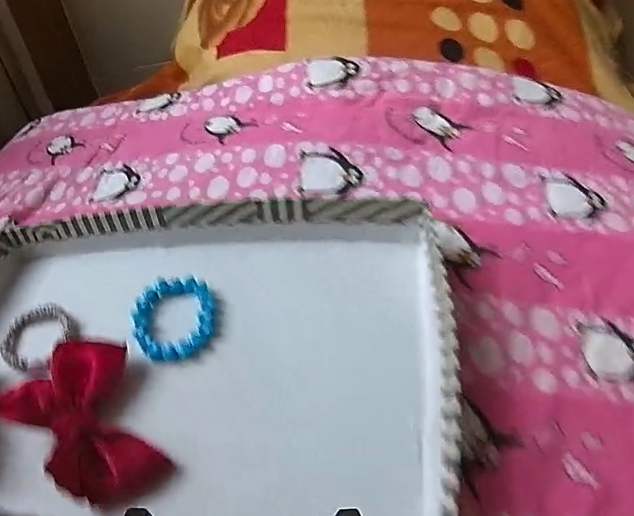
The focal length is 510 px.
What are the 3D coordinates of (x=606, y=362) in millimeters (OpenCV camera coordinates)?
(176, 50, 269)

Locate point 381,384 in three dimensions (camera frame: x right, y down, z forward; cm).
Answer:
(3.5, 6.6, 26.5)

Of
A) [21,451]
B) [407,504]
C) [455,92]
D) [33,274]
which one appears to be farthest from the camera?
[455,92]

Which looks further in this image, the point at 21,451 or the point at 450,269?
the point at 450,269

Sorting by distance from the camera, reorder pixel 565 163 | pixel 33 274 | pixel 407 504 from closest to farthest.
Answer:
pixel 407 504
pixel 33 274
pixel 565 163

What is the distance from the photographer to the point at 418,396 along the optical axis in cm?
25.8

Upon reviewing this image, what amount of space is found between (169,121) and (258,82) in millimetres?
99

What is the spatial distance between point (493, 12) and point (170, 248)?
0.434 meters

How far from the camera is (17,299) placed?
1.131ft

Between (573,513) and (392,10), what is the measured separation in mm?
503

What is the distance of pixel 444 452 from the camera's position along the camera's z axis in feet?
0.682

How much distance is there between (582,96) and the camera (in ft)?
1.472

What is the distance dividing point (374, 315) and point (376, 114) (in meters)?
0.218

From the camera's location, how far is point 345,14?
520mm

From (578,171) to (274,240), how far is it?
0.258m

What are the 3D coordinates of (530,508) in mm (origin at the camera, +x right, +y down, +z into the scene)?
(107, 111, 207)

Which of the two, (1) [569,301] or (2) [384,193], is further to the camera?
(2) [384,193]

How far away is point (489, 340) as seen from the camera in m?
0.285

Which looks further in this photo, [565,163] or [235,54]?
[235,54]

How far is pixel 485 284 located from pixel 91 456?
0.256 m

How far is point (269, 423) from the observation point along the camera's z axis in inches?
9.85

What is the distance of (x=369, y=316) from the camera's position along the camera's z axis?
0.302 metres

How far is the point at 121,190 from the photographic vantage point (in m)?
0.436
